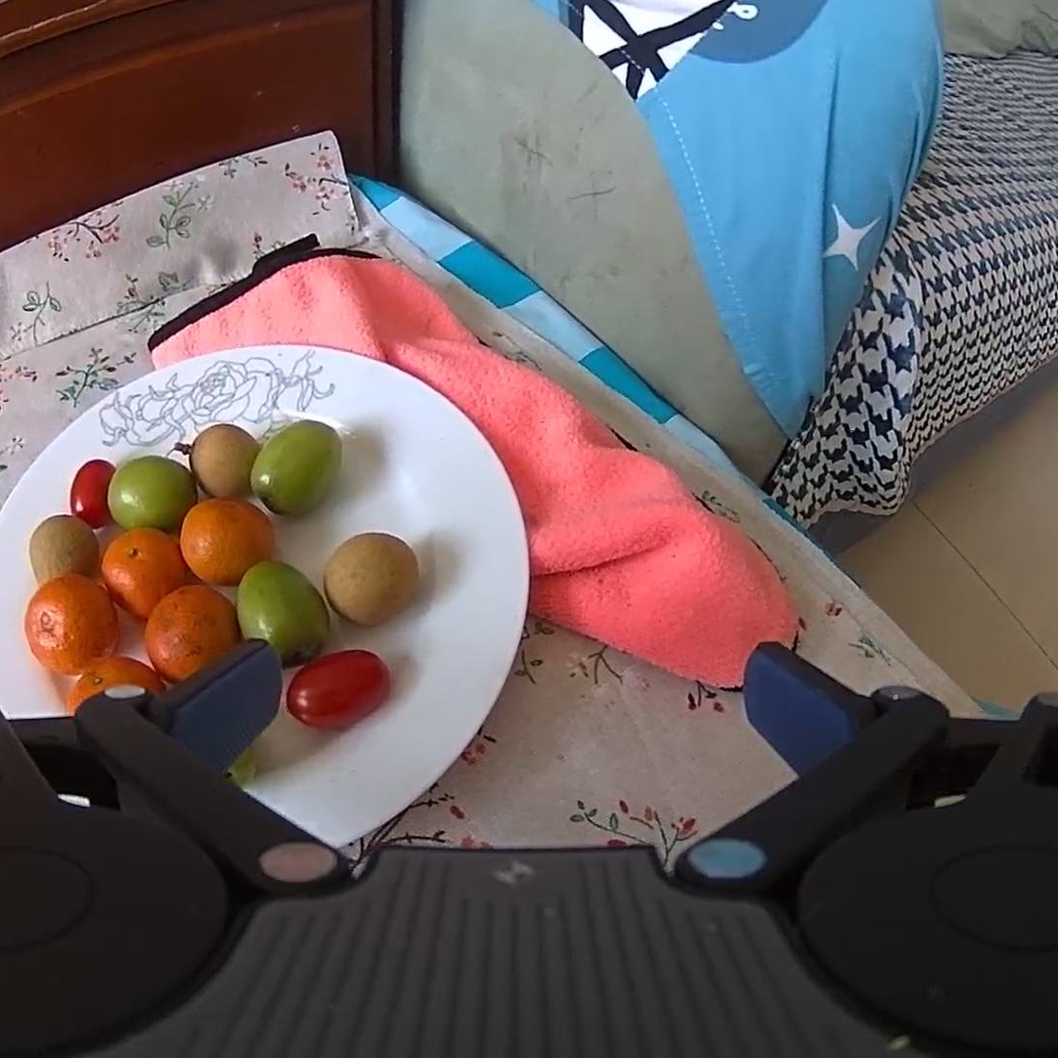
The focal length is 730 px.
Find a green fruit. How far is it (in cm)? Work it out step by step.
Position in the image: (295, 469)
Edges: (272, 510), (322, 423)
Size in pixels = √((322 - 272)² + (510 - 423)²) = 100 px
Physical size ≈ 3.4 cm
Depth = focal length × physical size / size in pixels = 730 × 3.4 / 100 = 24.8 cm
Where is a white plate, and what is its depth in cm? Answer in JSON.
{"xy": [420, 474], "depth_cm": 25.6}
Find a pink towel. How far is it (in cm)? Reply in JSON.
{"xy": [643, 571], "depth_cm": 23.4}
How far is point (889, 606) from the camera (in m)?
0.629
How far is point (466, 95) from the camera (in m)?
0.368
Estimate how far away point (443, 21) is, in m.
0.357
